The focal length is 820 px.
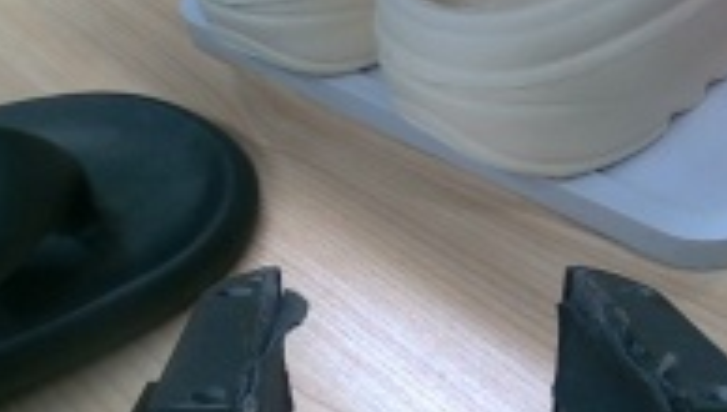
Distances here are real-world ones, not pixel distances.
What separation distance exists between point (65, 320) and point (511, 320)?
0.408ft

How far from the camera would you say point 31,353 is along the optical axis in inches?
8.83

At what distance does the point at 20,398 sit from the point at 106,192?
69mm

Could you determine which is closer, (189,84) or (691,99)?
(691,99)

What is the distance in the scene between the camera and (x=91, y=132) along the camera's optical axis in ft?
0.922

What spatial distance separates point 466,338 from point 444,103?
6.2cm

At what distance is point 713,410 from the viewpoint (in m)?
0.072

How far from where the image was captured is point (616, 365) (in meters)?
0.086

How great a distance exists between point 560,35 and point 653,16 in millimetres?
24

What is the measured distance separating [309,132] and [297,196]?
0.094ft

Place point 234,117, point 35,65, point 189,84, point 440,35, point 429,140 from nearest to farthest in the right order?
point 440,35
point 429,140
point 234,117
point 189,84
point 35,65

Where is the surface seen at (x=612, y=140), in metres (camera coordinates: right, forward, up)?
(0.066, 0.218, 0.017)

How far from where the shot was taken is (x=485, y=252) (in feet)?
0.764

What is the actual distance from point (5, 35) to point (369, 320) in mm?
249

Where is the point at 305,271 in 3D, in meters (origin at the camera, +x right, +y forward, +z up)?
(-0.017, 0.244, -0.020)

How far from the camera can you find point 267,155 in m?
0.282

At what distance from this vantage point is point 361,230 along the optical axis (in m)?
0.250

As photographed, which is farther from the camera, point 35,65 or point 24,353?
point 35,65

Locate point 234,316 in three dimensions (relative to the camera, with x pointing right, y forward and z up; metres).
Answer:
(-0.015, 0.093, -0.013)

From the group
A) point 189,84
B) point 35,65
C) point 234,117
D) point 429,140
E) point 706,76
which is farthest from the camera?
point 35,65

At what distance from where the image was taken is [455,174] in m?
0.255

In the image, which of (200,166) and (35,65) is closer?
(200,166)

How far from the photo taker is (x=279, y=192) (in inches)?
10.59
